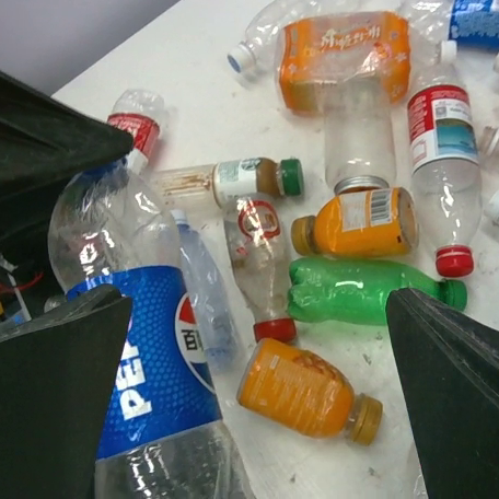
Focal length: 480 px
Tearing strips off a print of this image starting at its top, which of the orange bottle at x=297, y=390 or the green bottle at x=341, y=290 is torn away first? the green bottle
Starting a slow upward pan at the bottom of the picture, which would a viewer see before the other: the orange bottle at x=297, y=390 or the green bottle at x=341, y=290? the orange bottle
Which way should the green bottle at x=341, y=290 slide to reach the nearer side edge of the photo, right or left? right
